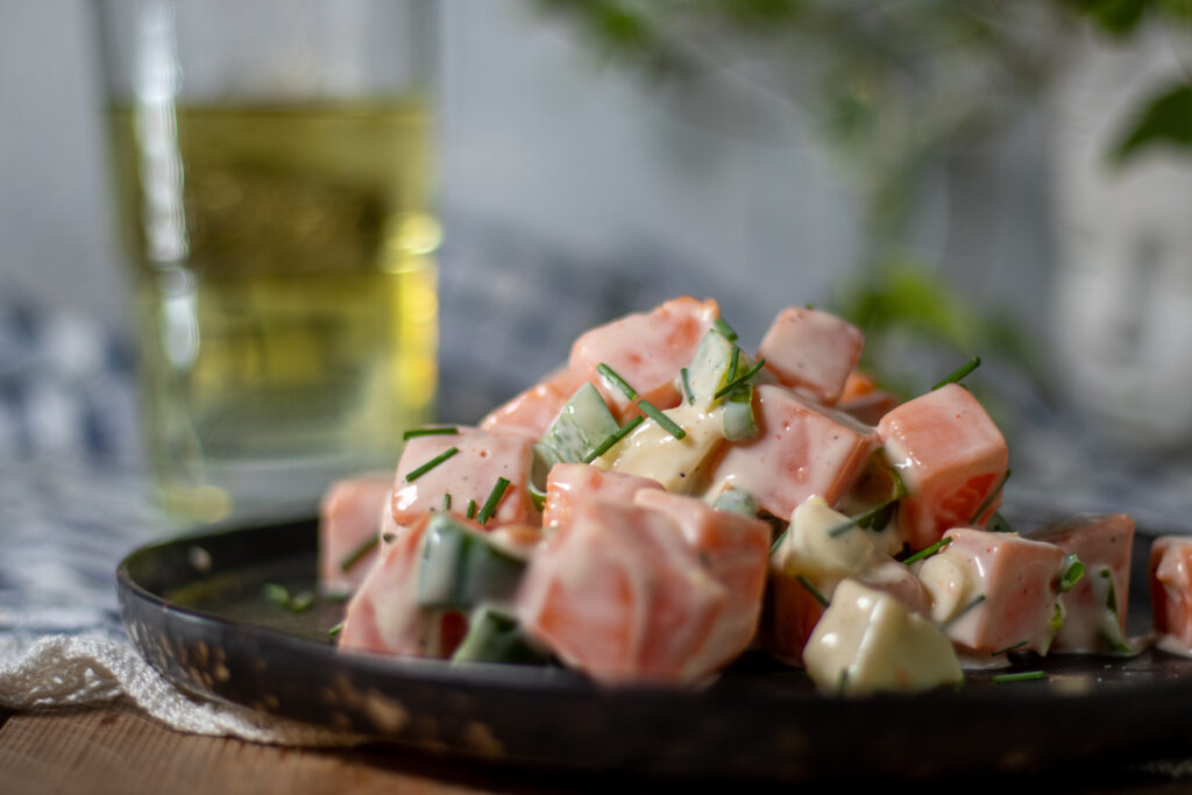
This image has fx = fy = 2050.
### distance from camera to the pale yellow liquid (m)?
0.391 m

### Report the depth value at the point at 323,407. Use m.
0.402 m

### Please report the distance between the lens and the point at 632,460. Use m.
0.230 m

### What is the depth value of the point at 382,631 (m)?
0.206 m

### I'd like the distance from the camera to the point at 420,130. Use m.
0.408 m

